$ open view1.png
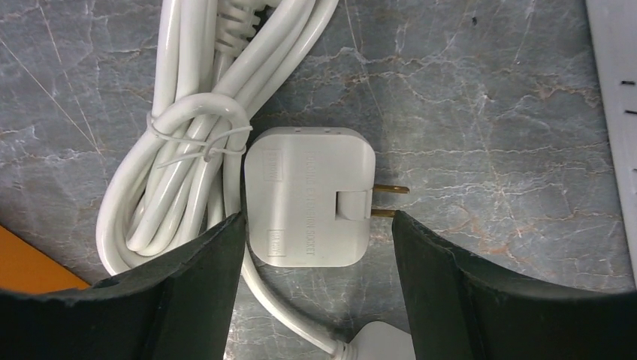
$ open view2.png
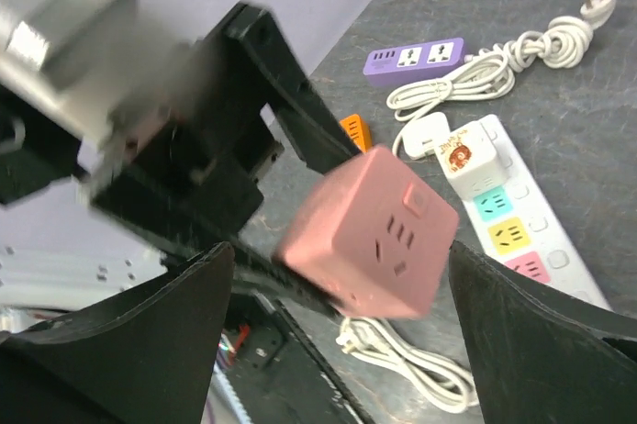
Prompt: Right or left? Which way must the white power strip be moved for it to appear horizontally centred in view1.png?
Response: Left

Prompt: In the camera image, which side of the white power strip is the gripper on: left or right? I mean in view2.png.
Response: Left

